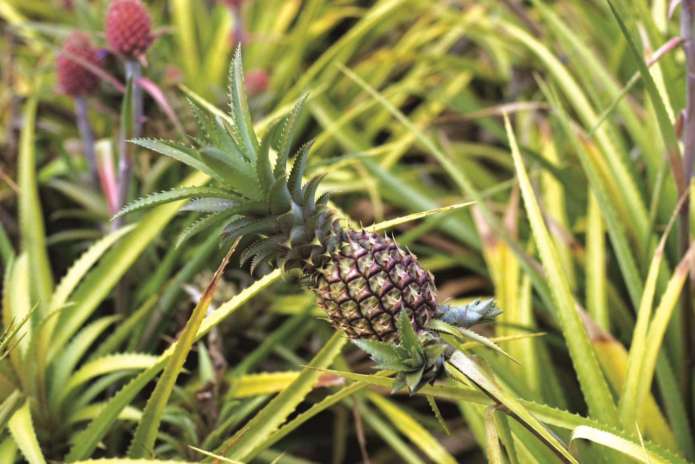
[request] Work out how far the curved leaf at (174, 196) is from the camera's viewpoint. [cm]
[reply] About 45.3cm
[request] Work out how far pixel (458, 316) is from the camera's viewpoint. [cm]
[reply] About 47.2cm
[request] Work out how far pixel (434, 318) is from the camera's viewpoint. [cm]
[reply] About 47.7cm
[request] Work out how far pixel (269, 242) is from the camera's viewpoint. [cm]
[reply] About 48.4cm
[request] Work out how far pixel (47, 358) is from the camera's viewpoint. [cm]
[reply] About 66.7cm
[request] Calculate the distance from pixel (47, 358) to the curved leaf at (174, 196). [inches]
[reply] About 12.6in
